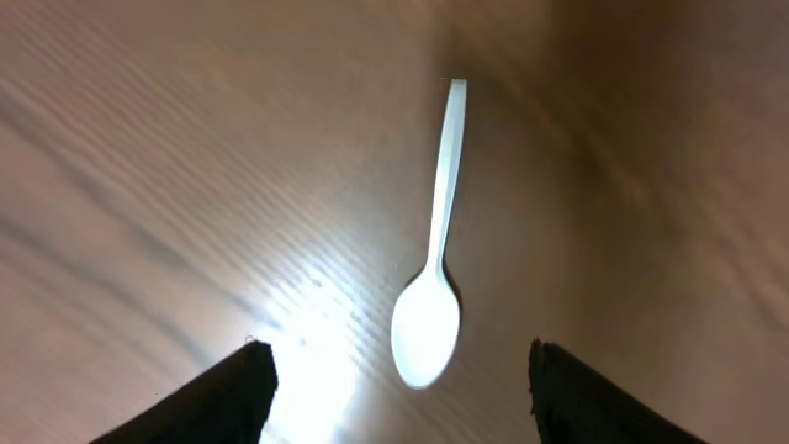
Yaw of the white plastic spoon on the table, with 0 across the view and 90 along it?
83 deg
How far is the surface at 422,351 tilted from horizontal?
8 deg
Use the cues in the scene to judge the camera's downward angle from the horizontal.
80 deg
